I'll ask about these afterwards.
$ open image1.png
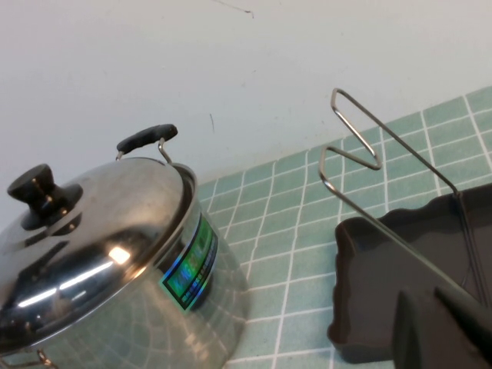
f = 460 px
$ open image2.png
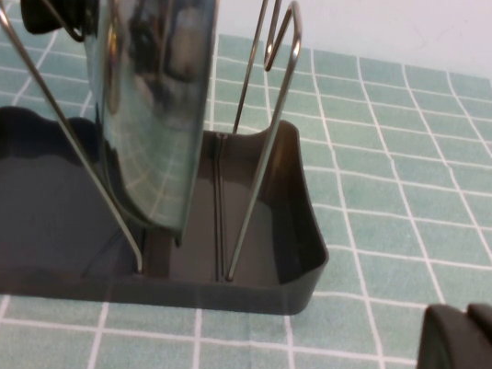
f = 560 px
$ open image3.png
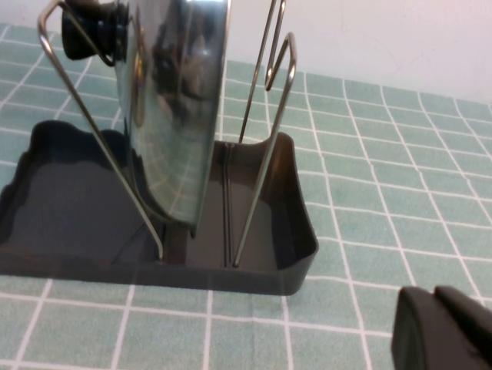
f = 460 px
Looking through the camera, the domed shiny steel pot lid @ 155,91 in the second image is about 20.1 centimeters away.
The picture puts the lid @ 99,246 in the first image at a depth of 32.3 centimeters.
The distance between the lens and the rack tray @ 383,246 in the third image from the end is 42.7 centimeters.
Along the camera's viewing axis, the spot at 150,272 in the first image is 32.4 centimeters out.
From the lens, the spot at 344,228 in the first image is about 44.6 centimeters away.
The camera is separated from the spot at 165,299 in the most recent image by 30.5 centimeters.
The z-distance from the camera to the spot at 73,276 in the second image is 29.3 centimeters.
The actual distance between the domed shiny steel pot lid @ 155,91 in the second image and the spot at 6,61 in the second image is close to 31.4 centimeters.
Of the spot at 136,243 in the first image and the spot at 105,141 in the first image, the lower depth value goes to the spot at 136,243 in the first image.
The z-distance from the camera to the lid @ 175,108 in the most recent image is 19.4 centimeters.
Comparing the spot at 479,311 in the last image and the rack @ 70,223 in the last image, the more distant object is the rack @ 70,223 in the last image.
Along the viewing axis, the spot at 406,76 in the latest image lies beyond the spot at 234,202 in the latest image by 23.9 centimeters.
